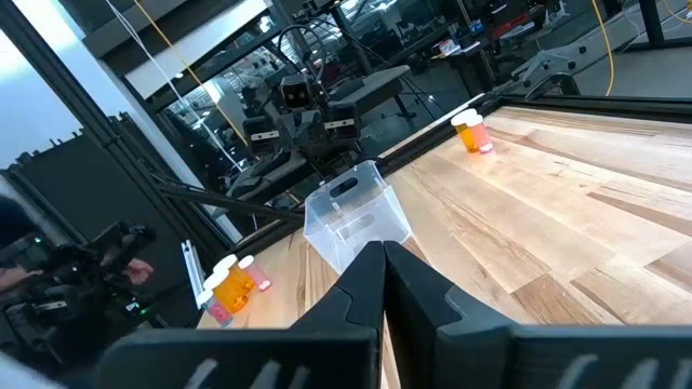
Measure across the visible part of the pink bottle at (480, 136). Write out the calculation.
True span ≈ 6.7 cm
Edges: (473, 116), (486, 152)
Span in the image = √((486 - 473)² + (152 - 116)²) = 38 px
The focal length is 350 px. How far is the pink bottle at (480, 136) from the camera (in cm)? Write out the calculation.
Distance from the camera = focal length × true span / span in the image = 350 × 6.7 / 38 = 61.7 cm
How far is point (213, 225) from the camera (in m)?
0.80
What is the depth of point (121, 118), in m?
3.05
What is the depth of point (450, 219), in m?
0.48
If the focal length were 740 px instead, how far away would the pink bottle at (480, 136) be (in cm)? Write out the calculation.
Distance from the camera = focal length × true span / span in the image = 740 × 6.7 / 38 = 130.5 cm
